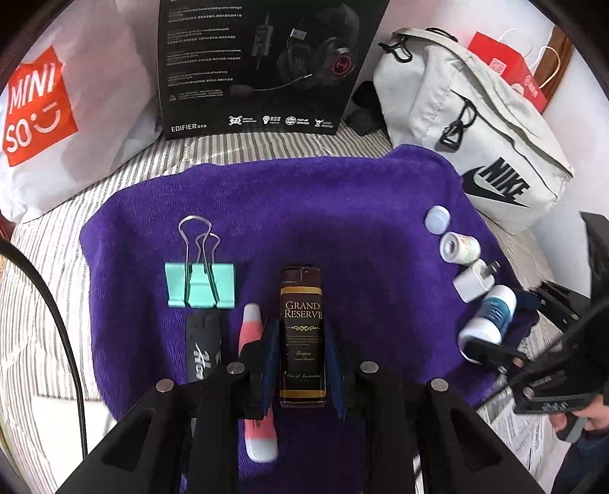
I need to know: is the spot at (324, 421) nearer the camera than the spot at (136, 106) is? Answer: yes
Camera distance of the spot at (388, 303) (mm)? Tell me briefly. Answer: The depth of the spot at (388, 303) is 157 mm.
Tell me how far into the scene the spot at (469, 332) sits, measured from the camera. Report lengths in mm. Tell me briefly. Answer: The camera is separated from the spot at (469, 332) by 139 mm.
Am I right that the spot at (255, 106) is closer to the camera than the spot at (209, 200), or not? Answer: no
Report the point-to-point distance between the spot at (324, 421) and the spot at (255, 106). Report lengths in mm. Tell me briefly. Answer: Measured in 3D, the distance from the spot at (324, 421) to the spot at (255, 106) is 278 mm.
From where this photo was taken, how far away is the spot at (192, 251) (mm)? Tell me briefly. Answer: In camera coordinates, the spot at (192, 251) has a depth of 144 mm.
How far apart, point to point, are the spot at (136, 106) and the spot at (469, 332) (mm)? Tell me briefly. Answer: The spot at (136, 106) and the spot at (469, 332) sit about 347 mm from each other.
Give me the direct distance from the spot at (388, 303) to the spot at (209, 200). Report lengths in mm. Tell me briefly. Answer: The distance from the spot at (388, 303) to the spot at (209, 200) is 144 mm.
